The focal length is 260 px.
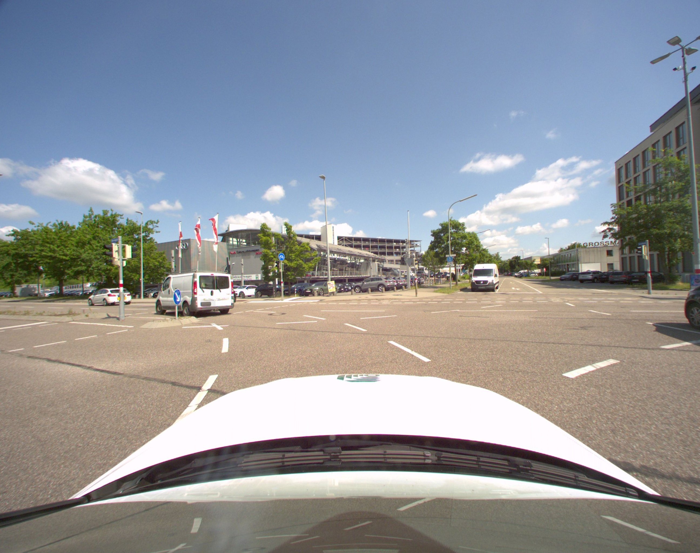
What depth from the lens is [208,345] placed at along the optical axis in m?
6.66

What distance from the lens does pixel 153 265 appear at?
32.5 metres

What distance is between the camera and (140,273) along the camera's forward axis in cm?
3058

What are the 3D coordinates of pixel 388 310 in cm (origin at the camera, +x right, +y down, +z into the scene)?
(160, 165, 1244)

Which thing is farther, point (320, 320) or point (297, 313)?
point (297, 313)

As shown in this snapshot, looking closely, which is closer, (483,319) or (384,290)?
(483,319)

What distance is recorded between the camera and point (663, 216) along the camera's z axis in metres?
22.3

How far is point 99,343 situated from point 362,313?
344 inches

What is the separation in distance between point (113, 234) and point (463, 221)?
46631 millimetres

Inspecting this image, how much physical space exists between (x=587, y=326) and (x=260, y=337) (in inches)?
353

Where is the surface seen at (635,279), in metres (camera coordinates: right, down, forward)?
(29.39, 0.46, 27.40)

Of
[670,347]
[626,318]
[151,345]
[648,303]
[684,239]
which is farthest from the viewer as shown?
[684,239]

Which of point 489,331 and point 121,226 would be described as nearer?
point 489,331

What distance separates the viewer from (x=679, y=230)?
21.5 meters

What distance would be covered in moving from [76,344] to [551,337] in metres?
12.6

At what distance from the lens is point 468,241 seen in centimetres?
2754

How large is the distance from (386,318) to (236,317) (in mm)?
6812

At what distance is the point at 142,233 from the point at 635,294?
55.3 meters

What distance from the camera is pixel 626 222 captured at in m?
24.7

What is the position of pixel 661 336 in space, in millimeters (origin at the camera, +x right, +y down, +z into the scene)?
(6827, 1350, 5833)

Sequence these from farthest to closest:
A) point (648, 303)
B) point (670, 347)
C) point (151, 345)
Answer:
1. point (648, 303)
2. point (151, 345)
3. point (670, 347)

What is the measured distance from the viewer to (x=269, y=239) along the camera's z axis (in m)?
22.2

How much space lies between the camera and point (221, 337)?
758 centimetres
